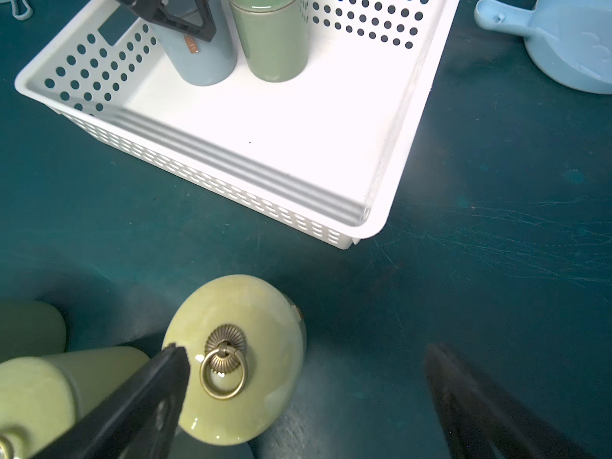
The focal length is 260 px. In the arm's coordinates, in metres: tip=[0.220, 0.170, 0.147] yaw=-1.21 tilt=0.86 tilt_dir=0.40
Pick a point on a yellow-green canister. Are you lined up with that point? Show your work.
Yellow-green canister: at (236, 370)
Where the gripper would land, going straight down: (307, 355)
Gap right in the picture ≈ -0.038 m
Gap up in the picture ≈ -0.006 m
Picture right, in the arm's axes = (cos(yaw), sin(yaw)) = (cos(-1.21), sin(-1.21)) = (0.353, -0.936)
Picture up, in the arm's axes = (-sin(yaw), cos(yaw)) = (0.936, 0.353)
Move = gap right × picture right + gap up × picture up = -0.038 × (0.353, -0.936) + (-0.006) × (0.936, 0.353) = (-0.019, 0.033) m
Goal = tip + move = (0.220, 0.170) + (-0.019, 0.033) = (0.201, 0.203) m
Length of the move = √((-0.019)² + 0.033²) = 0.038 m
Lined up (within 0.02 m)? 0.038 ≥ 0.02, so no
